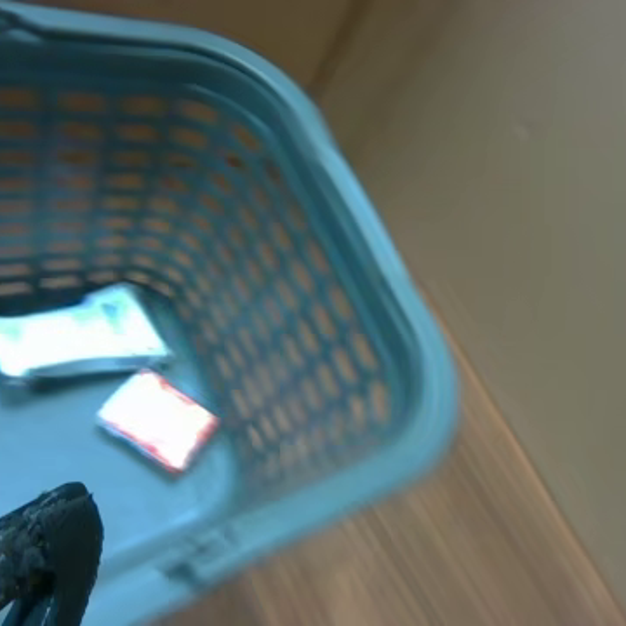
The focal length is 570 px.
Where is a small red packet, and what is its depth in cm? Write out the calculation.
Position in the image: (157, 423)
Edges: (117, 391), (198, 451)
Apparent size = sqrt((198 - 117)^2 + (451 - 391)^2) = 101 px
Actual size ≈ 8.0 cm
Depth = focal length * actual size / apparent size = 570 * 8.0 / 101 = 45.1 cm
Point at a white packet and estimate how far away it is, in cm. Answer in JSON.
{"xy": [63, 336], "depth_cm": 43.5}
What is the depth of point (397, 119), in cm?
73.5
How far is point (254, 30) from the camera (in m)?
0.550
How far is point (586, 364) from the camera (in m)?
0.624
